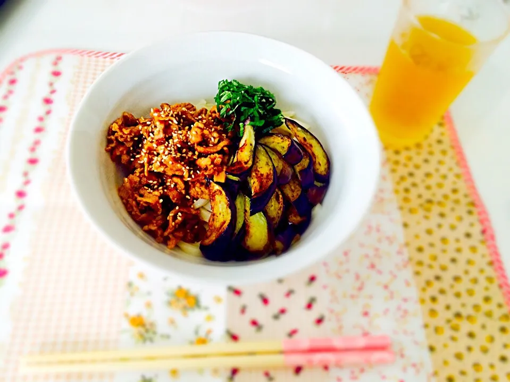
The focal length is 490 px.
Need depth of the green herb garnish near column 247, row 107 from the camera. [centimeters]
31.6

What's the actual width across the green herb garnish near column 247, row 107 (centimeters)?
4.6

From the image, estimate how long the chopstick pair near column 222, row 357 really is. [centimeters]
22.1

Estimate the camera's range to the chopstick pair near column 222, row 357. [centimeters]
29.1

